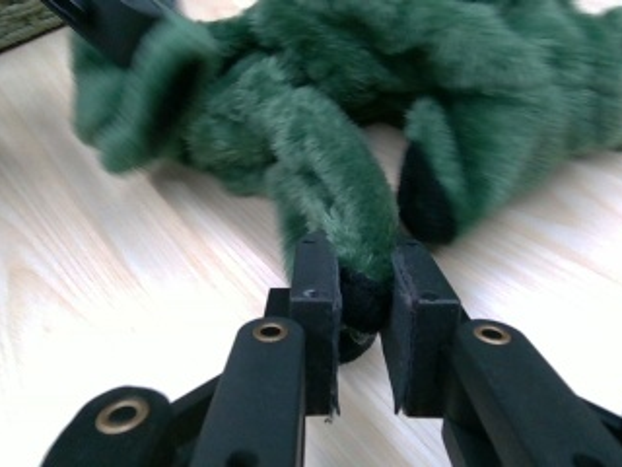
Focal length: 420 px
**Tell me how far into the scene the spot at (x=65, y=113) sits, measured from the camera.
A. 33.7 cm
B. 23.8 cm
C. 47.9 cm
D. 67.9 cm**
B

**I'm checking: the limb @ (x=360, y=292) further than 20 cm from the camera?
A. Yes
B. No**
B

**If you measured straight from the limb @ (x=360, y=292) to the spot at (x=451, y=345) with a ruler, what would you get?
A. 2.3 cm
B. 4.1 cm**
A

**Depth of the spot at (x=341, y=405) from the viewer?
A. 12.7 cm
B. 6.0 cm
C. 8.7 cm**
A

**What's the camera's distance to the spot at (x=53, y=74)?
A. 26.4 cm
B. 16.7 cm**
A

**What's the 3D distance the spot at (x=53, y=74) to the spot at (x=193, y=72)?
A. 85.3 cm
B. 183.2 cm
C. 18.5 cm
D. 39.7 cm**
C

**How much distance separates the camera from the spot at (x=500, y=135)?
A. 8.1 cm
B. 4.9 cm
C. 13.5 cm
D. 22.5 cm**
C

